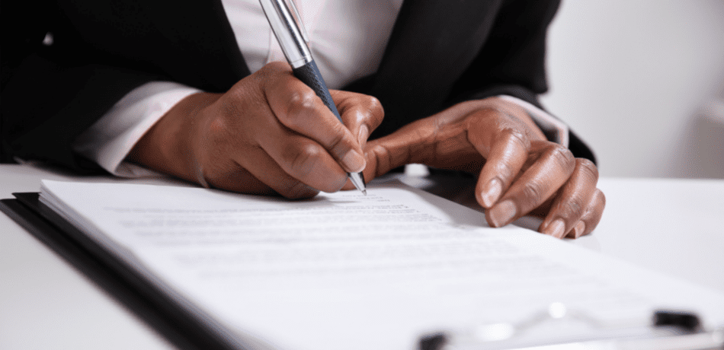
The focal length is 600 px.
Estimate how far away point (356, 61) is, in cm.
49.1
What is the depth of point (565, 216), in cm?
31.5
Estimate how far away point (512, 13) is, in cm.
55.2
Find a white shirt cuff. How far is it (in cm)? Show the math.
Pixel: (129, 127)
Edges: (94, 160), (176, 83)
Span in pixels = sqrt((176 - 94)**2 + (160 - 83)**2) = 112 px
Physical span ~ 7.5 cm
Depth = focal length * physical span / span in pixels = 600 * 7.5 / 112 = 40.2 cm
